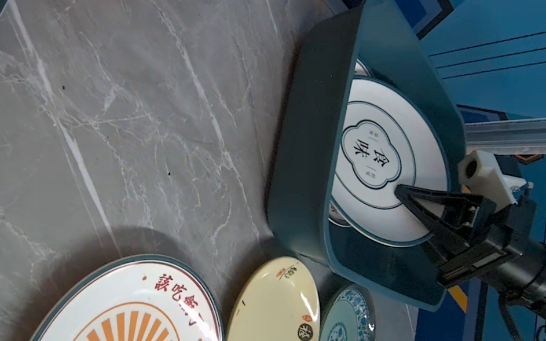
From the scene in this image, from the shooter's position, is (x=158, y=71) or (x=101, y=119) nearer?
(x=101, y=119)

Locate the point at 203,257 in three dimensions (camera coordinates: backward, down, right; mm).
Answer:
(-323, 69, -60)

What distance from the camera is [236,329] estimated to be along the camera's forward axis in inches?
13.85

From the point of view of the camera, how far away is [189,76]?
307 mm

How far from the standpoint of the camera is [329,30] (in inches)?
15.56

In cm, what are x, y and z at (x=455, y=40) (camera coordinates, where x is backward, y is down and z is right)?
(-61.9, -15.8, 22.6)

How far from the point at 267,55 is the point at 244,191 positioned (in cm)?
12.3

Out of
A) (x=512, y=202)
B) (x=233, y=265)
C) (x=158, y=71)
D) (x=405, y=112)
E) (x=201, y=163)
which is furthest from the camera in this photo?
(x=405, y=112)

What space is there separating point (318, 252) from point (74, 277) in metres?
0.203

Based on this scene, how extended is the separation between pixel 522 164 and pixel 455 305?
10.17 inches

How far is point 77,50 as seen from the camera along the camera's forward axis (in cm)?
22.7

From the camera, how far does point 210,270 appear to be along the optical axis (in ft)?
1.087

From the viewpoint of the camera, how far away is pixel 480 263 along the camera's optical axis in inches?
17.47

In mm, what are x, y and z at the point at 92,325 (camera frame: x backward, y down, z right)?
(-231, 96, -118)

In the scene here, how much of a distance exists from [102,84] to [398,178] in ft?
1.192

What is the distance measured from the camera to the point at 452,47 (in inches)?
25.01

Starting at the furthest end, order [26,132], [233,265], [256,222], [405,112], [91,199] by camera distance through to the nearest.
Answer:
[405,112], [256,222], [233,265], [91,199], [26,132]

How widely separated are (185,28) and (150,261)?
170 mm

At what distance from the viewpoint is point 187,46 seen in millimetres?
305

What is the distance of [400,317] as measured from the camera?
69.3 centimetres

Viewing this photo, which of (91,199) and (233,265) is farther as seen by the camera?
(233,265)

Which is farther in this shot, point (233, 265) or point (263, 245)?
point (263, 245)

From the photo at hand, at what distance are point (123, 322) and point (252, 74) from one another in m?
0.232
